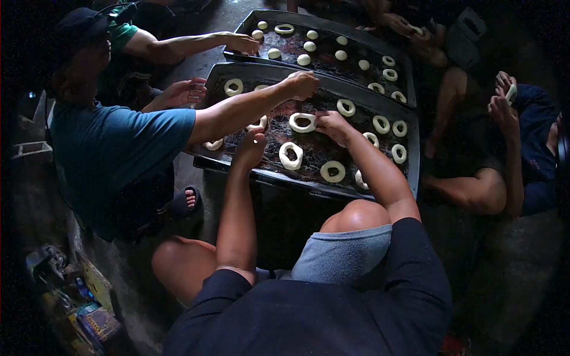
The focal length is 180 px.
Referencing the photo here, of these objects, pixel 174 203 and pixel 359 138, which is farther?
pixel 174 203

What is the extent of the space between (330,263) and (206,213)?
54.0 centimetres

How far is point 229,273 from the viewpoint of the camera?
32.7 cm

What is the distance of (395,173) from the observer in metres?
0.36

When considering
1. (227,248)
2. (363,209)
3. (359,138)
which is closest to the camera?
(363,209)

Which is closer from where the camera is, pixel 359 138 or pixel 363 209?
pixel 363 209

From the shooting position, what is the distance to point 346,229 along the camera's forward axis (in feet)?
0.98

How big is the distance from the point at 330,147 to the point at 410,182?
0.34 meters

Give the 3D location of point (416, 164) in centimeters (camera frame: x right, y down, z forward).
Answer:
(46.5, -4.8, 55.9)

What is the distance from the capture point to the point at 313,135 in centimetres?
58.5

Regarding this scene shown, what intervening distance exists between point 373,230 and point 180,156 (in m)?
0.75

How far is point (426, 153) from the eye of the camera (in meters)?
0.65

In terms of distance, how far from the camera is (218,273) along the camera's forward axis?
0.33 m

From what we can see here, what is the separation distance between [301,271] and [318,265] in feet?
0.29

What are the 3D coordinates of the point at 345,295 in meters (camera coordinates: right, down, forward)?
(0.094, 0.203, 0.252)

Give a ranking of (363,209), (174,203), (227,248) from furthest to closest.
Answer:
(174,203) → (227,248) → (363,209)

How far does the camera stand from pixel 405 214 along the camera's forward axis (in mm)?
309

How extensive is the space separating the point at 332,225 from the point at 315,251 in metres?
0.07

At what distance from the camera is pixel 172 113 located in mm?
267

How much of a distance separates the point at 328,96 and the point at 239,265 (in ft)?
1.98

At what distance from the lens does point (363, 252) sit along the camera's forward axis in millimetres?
276

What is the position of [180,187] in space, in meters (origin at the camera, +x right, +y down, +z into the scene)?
(-0.467, 0.043, 0.674)
